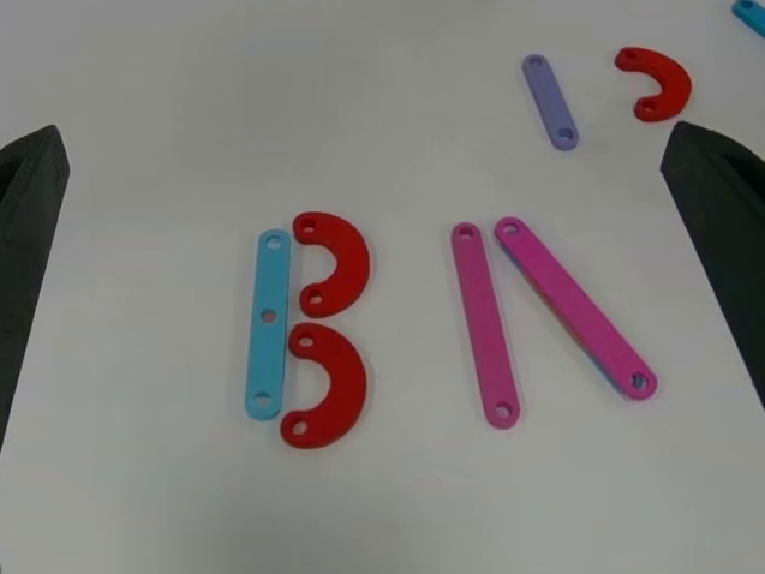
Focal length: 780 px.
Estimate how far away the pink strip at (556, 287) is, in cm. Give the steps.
Real size ≈ 12.6 cm
Edge pixels: (499, 220), (649, 396)
Size in pixels = sqrt((649 - 499)^2 + (396 - 220)^2) = 231 px
Depth = focal length * real size / size in pixels = 780 * 12.6 / 231 = 42.5 cm
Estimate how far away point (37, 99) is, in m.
0.573
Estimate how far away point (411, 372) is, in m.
0.419
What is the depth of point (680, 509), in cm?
36.7
